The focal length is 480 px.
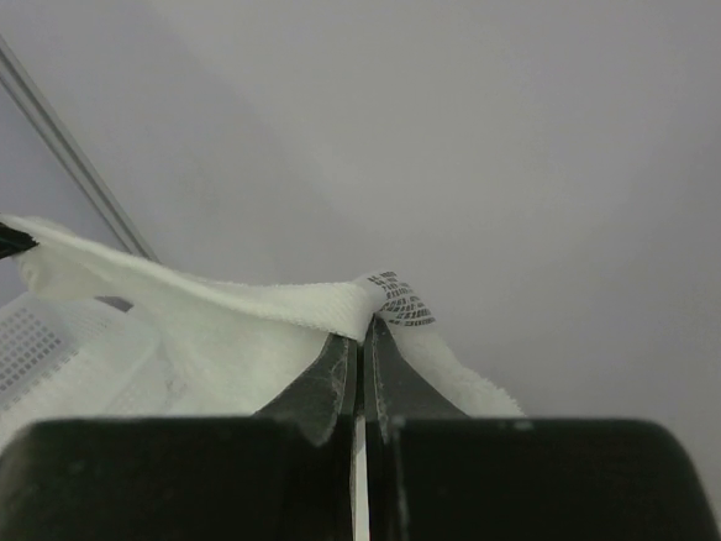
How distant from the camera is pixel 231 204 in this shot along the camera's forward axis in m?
0.549

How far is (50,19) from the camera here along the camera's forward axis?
52.0cm

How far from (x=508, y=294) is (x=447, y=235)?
0.218 ft

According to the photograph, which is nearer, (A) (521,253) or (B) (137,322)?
(A) (521,253)

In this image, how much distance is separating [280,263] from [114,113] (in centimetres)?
26.9

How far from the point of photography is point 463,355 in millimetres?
468

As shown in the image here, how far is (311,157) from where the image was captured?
1.343ft

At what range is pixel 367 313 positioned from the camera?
135mm

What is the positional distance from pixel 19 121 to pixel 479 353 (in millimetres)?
716

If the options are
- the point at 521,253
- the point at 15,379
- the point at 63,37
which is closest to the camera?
the point at 521,253

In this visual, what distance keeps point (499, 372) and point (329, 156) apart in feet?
0.825

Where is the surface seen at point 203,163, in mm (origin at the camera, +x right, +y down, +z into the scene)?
(-171, -116, 526)

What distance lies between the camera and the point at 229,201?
0.547 meters

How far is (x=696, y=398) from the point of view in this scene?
33.0cm

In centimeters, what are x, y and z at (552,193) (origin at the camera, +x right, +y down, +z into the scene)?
(11.8, -4.7, 29.4)

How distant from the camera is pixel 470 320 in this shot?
16.77 inches

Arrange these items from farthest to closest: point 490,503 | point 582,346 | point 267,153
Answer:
point 267,153
point 582,346
point 490,503

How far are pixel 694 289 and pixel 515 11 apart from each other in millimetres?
189

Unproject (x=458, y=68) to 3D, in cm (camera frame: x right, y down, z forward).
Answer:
(5.7, -11.7, 27.7)

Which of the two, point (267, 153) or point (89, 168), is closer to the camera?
point (267, 153)

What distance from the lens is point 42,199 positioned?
29.32 inches

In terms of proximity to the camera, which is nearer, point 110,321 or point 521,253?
point 521,253

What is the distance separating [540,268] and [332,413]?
0.956ft
